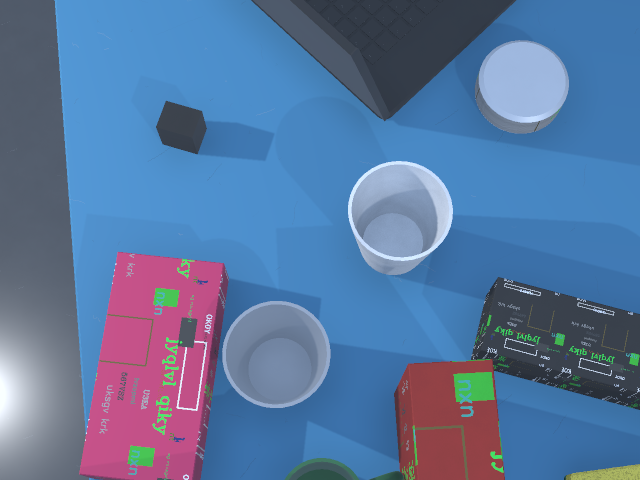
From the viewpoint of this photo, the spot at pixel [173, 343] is 88.3 centimeters away.
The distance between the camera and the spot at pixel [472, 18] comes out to 101.7 centimeters.
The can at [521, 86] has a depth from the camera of 97.1 centimeters.
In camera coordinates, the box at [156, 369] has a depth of 87.7 centimeters.
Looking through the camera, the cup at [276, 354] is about 93.0 centimeters away.
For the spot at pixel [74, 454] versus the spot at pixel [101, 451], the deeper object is the spot at pixel [74, 454].
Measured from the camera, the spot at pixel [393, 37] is 101.1 centimeters away.
